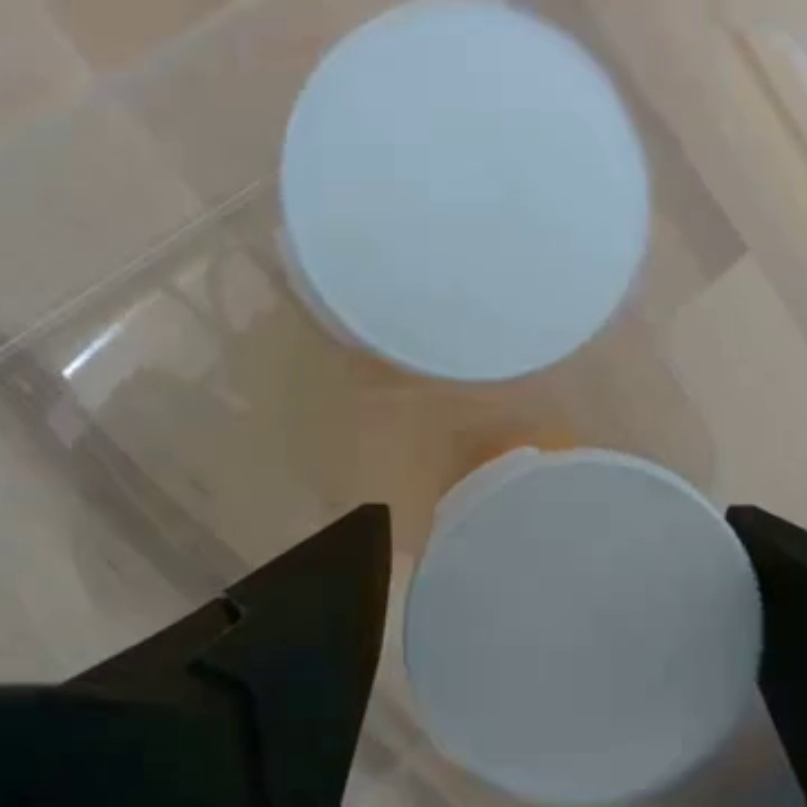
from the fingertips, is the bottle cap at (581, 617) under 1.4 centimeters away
nope
